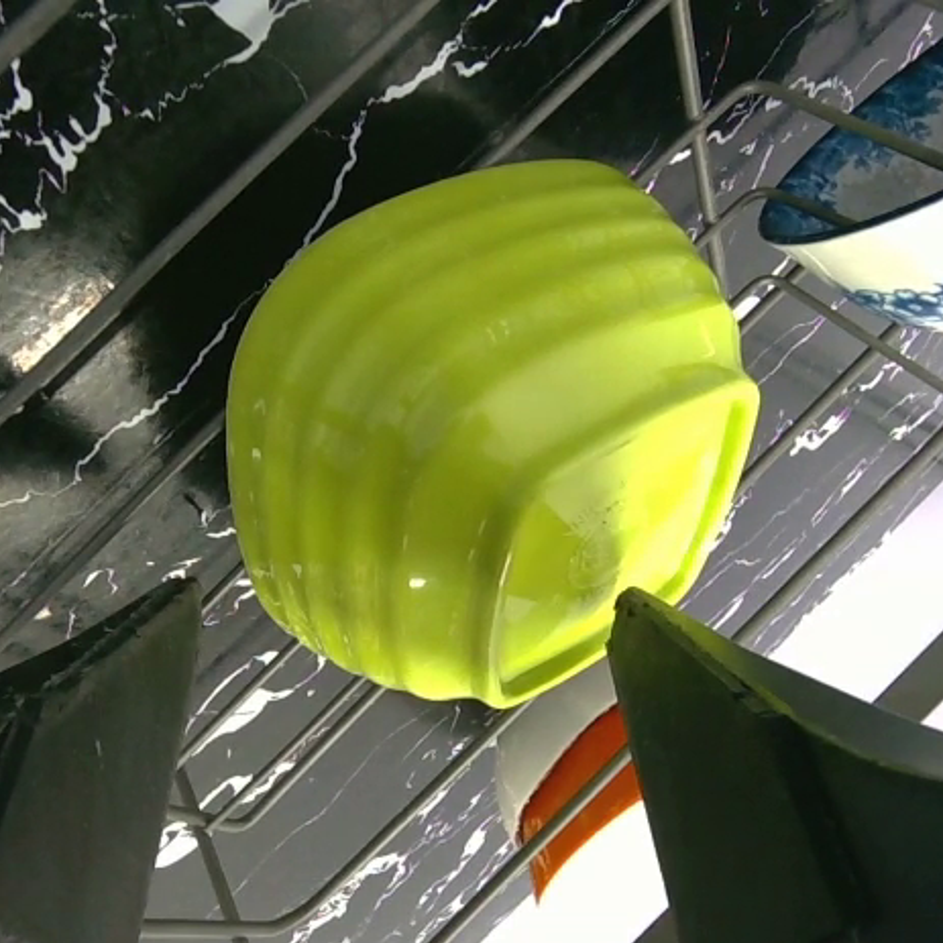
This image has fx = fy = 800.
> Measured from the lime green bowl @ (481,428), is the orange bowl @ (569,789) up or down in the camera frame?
Down.
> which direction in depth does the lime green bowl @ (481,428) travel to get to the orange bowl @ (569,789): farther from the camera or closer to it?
Farther.
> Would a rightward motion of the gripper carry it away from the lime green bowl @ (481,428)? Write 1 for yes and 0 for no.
0
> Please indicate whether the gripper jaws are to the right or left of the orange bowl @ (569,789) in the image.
Left.
